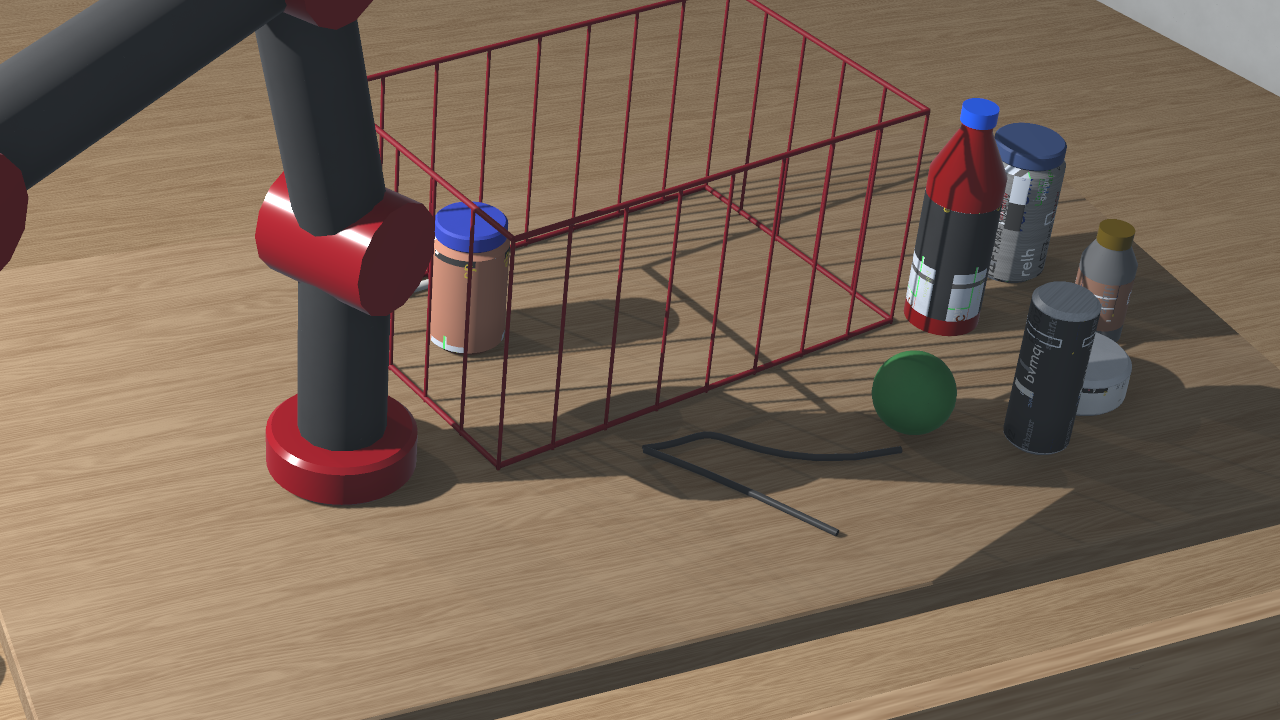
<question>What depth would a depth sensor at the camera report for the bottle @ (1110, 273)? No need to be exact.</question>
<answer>Measured from the camera, the bottle @ (1110, 273) is 1.9 m away.</answer>
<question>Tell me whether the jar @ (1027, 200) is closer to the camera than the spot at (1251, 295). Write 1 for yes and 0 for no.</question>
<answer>1</answer>
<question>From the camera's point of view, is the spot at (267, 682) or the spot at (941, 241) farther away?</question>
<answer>Out of the spot at (941, 241) and the spot at (267, 682), the one further from the camera is the spot at (941, 241).</answer>
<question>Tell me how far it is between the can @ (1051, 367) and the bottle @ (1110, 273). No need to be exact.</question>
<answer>The estimated distance from the bottle @ (1110, 273) to the can @ (1051, 367) is 0.2 m.</answer>
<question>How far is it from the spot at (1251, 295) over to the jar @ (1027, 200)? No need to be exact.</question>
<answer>In the real scene, the spot at (1251, 295) and the jar @ (1027, 200) are separated by 1.9 m, point to point.</answer>
